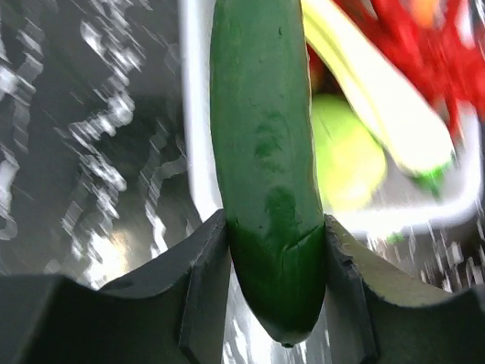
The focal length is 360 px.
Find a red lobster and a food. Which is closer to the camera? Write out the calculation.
Red lobster: at (451, 71), depth ≈ 28.6 cm
Food: at (259, 87), depth ≈ 10.9 cm
Compare the depths: 10.9 < 28.6
Closer to the camera: food
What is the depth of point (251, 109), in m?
0.110
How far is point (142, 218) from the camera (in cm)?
36.1
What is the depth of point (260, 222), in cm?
11.5
